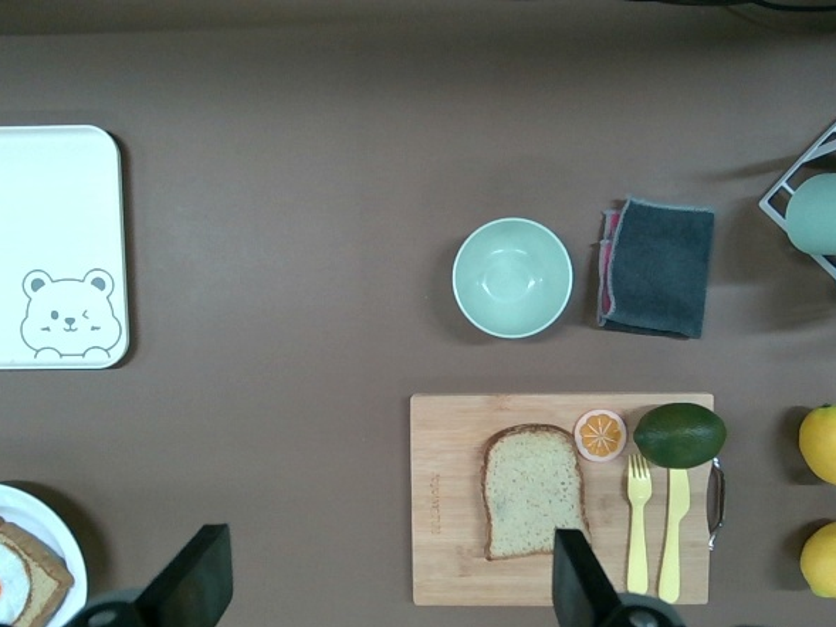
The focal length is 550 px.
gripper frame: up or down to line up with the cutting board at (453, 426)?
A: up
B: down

B: down

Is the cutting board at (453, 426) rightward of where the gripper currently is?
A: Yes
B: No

A: Yes

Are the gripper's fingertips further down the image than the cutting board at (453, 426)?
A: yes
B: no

A: yes

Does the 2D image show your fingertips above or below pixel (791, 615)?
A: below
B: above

B: above

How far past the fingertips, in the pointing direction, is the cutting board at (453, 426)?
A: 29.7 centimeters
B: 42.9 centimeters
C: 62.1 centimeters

B: 42.9 centimeters

